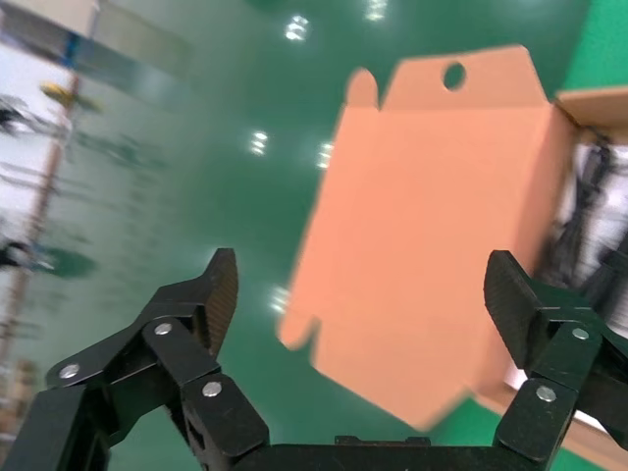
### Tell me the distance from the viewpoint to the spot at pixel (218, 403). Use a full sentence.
The spot at pixel (218, 403) appears at a camera distance of 8.5 cm.

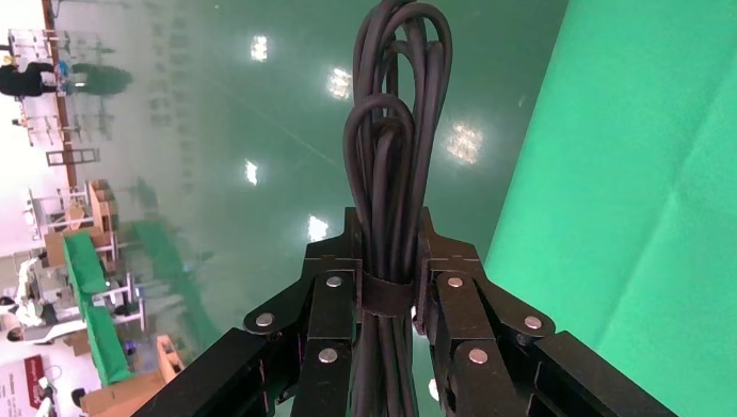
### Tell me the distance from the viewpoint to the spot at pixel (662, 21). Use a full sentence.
The spot at pixel (662, 21) appears at a camera distance of 29.0 cm.

